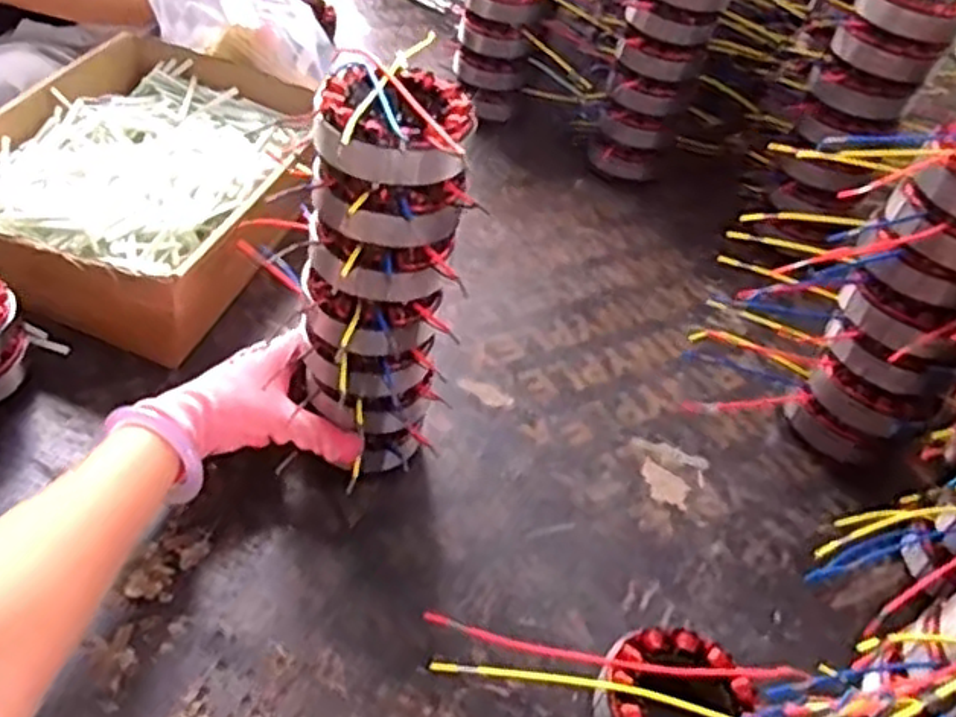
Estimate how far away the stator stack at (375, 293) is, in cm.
53.1
